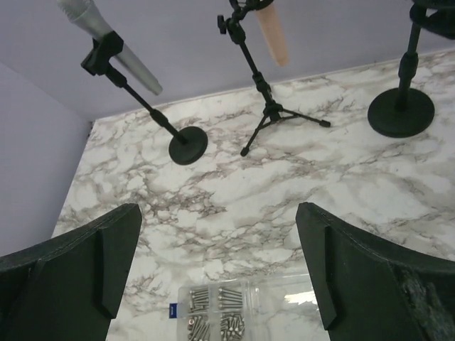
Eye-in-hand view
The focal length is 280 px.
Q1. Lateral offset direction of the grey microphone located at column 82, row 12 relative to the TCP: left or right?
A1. My answer: left.

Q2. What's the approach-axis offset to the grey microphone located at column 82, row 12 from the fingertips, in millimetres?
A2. 386 millimetres forward.

